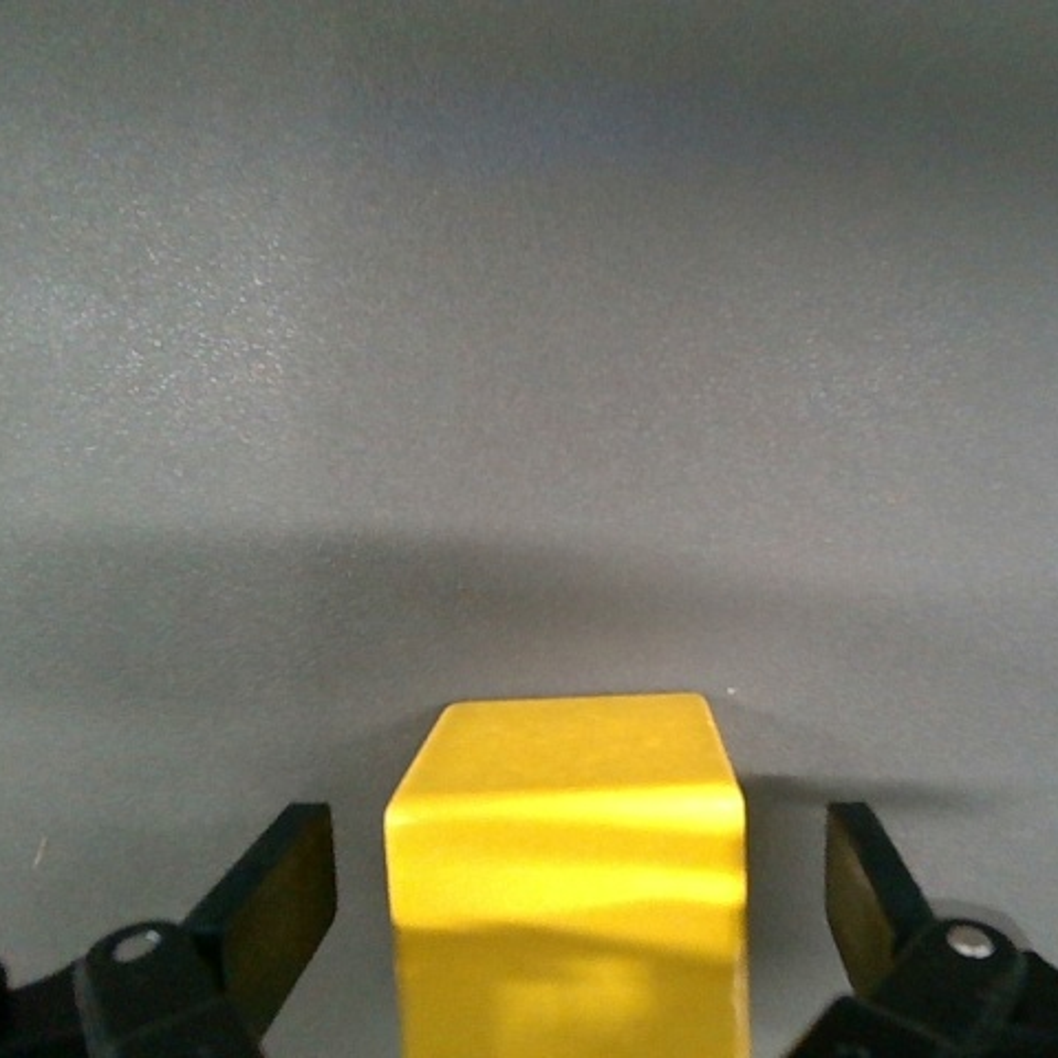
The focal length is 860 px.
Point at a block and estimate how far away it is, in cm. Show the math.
Position in the image: (565, 832)
Opposite edges: (389, 880), (744, 875)
Size in pixels = sqrt((744 - 389)^2 + (880 - 875)^2) = 355 px
Physical size: about 4.6 cm
Distance from the camera = focal length * physical size / size in pixels = 860 * 4.6 / 355 = 11.1 cm
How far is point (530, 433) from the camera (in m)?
0.157
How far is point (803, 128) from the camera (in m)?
0.155
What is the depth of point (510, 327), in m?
0.156
